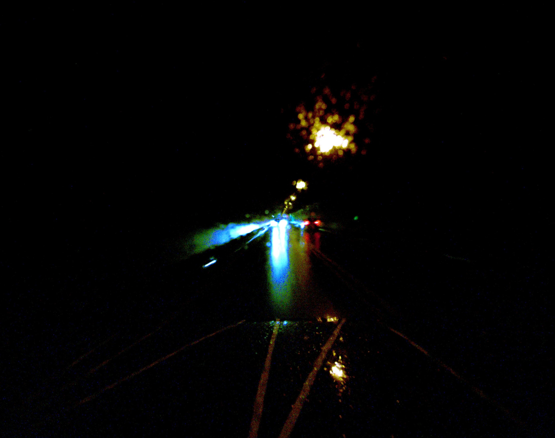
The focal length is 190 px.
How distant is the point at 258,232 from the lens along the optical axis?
21.8 m

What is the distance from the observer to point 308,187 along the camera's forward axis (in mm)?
23073

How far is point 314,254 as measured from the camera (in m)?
8.67

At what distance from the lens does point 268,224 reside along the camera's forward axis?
5105cm

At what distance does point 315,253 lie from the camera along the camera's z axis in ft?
29.4

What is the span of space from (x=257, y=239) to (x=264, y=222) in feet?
86.3

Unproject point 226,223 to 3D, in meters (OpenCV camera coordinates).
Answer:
(-3.43, 0.13, 12.76)

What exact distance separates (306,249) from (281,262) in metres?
3.13

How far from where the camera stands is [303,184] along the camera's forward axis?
19.4m

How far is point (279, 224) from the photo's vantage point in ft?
122

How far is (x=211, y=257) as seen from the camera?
26.3ft

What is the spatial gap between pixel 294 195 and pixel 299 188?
219 inches

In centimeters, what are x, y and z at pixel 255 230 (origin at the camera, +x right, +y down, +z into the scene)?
(-305, 121, 2581)

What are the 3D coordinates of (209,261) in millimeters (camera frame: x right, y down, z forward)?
(-2566, 1504, 7283)

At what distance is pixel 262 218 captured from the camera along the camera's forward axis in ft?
130
